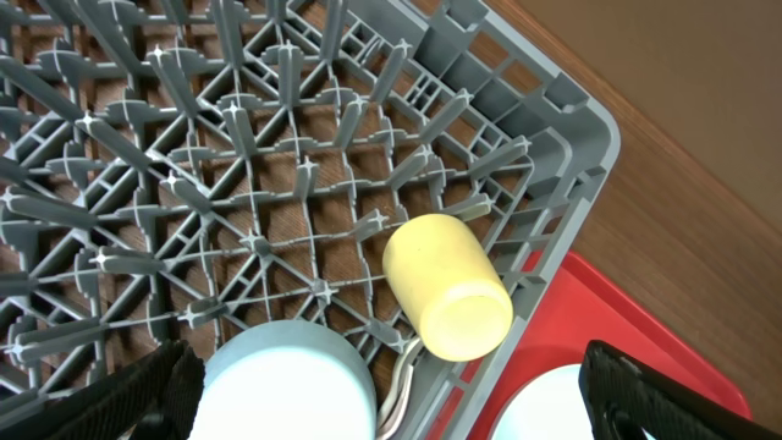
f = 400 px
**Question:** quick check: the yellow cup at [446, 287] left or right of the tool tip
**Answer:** right

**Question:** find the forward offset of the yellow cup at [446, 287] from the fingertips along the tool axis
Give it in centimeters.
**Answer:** 11.4

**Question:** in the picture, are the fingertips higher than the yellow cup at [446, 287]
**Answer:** no

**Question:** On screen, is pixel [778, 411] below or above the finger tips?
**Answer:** below

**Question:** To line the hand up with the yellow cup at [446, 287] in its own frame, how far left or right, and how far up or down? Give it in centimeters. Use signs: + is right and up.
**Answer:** [3.2, -6.0]

